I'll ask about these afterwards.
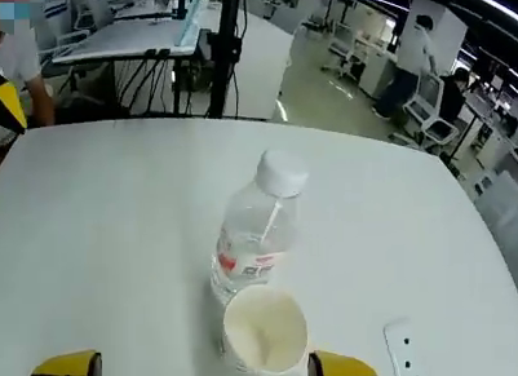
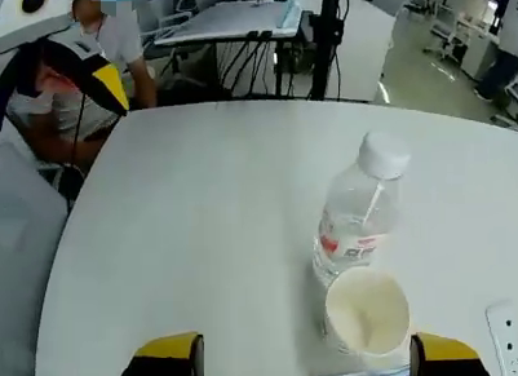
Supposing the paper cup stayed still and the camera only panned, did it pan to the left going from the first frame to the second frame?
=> yes
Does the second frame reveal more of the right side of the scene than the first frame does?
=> no
